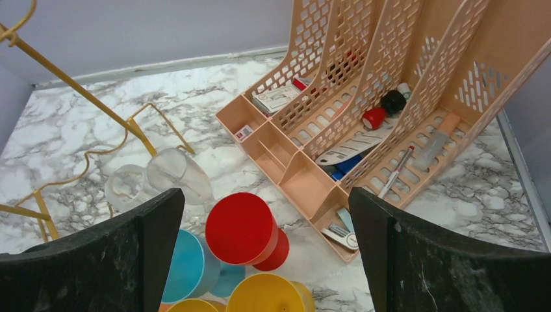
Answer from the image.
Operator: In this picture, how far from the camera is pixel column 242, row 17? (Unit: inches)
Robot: 24.0 inches.
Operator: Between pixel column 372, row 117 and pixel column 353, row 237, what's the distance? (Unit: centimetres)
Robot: 21.2 centimetres.
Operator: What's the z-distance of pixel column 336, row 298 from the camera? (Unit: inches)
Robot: 16.6 inches.
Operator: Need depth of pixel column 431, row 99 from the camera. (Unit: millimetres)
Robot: 438 millimetres.
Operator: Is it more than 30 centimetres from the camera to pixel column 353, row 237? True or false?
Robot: True.
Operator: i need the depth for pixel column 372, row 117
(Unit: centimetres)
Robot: 49.9 centimetres.
